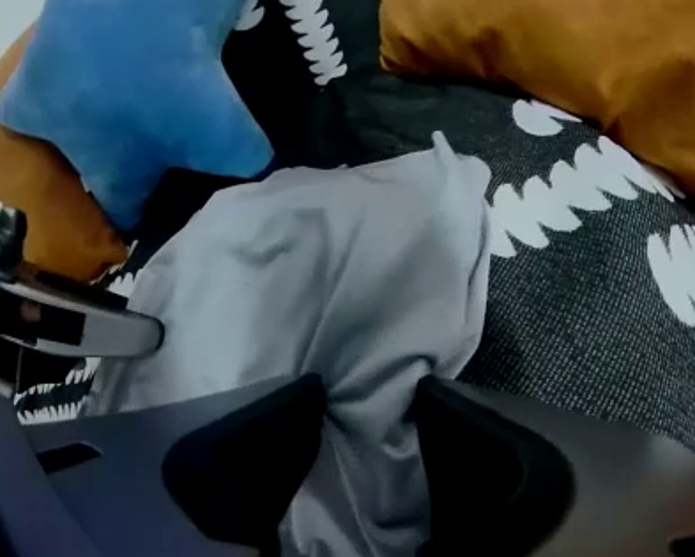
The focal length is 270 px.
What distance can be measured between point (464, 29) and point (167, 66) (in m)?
0.247

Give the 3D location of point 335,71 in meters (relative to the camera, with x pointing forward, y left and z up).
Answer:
(0.279, 0.019, 0.260)

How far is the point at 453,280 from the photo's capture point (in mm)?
113

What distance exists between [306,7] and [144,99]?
0.208 metres

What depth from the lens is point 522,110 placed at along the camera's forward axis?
0.143m

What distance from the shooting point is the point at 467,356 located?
109 millimetres

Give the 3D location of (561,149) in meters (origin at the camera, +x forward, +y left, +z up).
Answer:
(0.118, -0.127, 0.073)

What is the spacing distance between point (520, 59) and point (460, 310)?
0.575 feet

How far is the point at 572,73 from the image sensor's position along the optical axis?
0.100 metres

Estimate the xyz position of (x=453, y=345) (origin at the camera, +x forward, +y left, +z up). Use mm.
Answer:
(109, -45, -30)

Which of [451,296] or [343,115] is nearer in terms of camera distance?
[451,296]

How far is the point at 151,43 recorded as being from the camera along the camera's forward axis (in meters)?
0.141

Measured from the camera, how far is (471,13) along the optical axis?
12.5 cm

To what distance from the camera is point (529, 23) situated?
10.1 cm

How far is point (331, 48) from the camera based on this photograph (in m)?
0.255

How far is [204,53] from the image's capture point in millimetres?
173

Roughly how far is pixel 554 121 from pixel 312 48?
28.4 centimetres

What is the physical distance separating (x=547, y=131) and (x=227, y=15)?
11.40 inches

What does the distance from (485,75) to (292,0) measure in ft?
0.781
